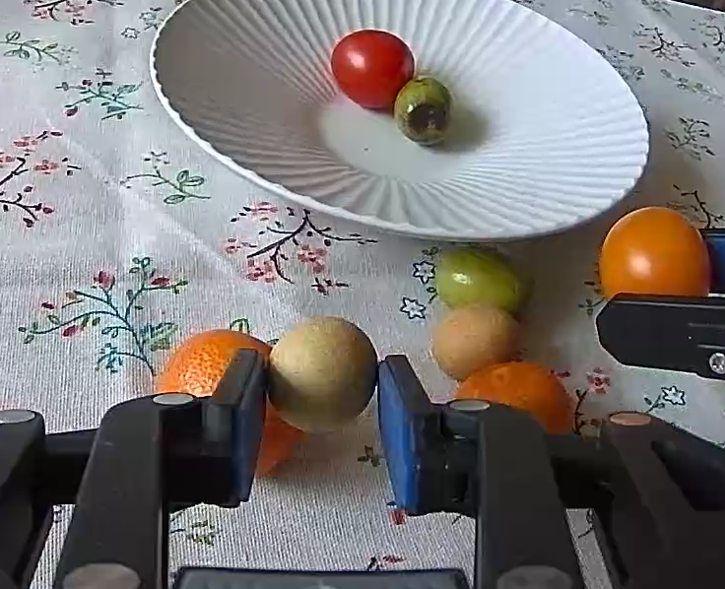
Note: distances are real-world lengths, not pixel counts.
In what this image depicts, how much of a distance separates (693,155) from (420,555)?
0.283 meters

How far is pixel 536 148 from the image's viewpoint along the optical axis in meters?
0.304

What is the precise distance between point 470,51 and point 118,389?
240 millimetres

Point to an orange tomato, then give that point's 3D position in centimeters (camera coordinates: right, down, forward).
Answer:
[653, 254], at (7.2, -0.8, 17.1)

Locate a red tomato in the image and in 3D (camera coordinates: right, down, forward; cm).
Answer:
[370, 67], at (0.4, -9.8, 30.9)

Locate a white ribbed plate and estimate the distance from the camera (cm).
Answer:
[539, 78], 33.3 cm

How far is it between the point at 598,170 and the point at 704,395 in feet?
0.314

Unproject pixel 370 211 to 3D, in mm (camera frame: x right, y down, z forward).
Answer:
(3, -28, 248)

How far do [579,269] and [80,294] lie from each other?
7.40 inches

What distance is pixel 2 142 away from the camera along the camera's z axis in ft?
0.898

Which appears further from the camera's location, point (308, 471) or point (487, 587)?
point (308, 471)

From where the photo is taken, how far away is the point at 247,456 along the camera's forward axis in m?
0.113

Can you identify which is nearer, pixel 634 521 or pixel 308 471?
pixel 634 521

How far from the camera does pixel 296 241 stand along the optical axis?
0.263 m

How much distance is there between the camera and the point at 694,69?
458mm

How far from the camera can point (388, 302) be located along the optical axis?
0.258 metres

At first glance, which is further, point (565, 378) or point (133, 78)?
point (133, 78)

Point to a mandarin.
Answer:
[203,365]

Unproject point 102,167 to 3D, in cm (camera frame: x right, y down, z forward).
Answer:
(-10.3, -4.9, 27.5)

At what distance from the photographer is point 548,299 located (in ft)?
0.889

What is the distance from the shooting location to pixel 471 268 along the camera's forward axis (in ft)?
0.808

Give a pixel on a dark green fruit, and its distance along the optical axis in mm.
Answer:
(422, 109), 299 mm

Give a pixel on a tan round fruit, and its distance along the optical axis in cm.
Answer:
(323, 371), 14.7 cm
